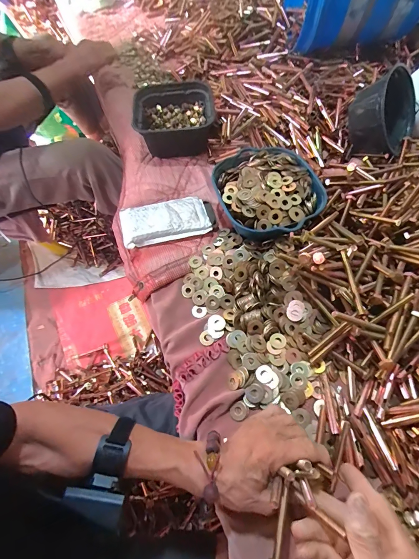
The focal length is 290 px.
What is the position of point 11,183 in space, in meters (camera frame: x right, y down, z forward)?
(-0.500, -0.241, 0.733)

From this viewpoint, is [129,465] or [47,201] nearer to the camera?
[129,465]

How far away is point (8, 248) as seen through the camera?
3.674ft

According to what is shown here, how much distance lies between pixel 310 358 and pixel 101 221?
0.84 m

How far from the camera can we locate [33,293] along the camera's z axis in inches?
40.27

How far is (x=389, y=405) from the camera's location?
40.2 cm

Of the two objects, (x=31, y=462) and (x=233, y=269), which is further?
(x=233, y=269)

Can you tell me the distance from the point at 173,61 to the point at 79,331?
90.4cm

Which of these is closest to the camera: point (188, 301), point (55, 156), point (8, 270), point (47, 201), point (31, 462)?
point (31, 462)

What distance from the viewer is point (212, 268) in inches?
20.17

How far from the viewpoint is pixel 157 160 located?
0.64m

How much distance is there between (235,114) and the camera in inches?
27.40

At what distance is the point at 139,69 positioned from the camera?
2.759 feet

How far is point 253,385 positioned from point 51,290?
2.884 feet

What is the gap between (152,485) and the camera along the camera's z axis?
26.65 inches

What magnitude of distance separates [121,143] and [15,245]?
0.69 metres

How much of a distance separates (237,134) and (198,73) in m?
0.30

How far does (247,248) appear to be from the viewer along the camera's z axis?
506 millimetres

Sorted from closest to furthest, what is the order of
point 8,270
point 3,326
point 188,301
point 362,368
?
1. point 362,368
2. point 188,301
3. point 3,326
4. point 8,270

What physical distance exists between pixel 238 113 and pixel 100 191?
42.1cm

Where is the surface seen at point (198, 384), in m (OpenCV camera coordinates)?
(-0.016, 0.156, 0.433)

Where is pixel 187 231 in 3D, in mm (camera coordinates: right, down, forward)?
(-41, -90, 545)
